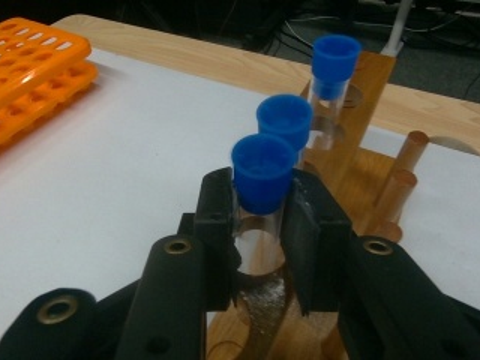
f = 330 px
For an observer way out past the blue-capped test tube @ (335, 48) and the blue cap @ (263, 153), facing the camera, which would be the background object, the blue-capped test tube @ (335, 48) or the blue cap @ (263, 153)?
the blue cap
If you ran a tape measure from the lens to each object, which of the blue cap @ (263, 153) or the blue-capped test tube @ (335, 48) would give the larger reading?
the blue-capped test tube
Were the photo printed and hung upside down on a wall, which of the blue cap @ (263, 153) or the blue-capped test tube @ (335, 48) would be seen nearer the floor?
the blue-capped test tube
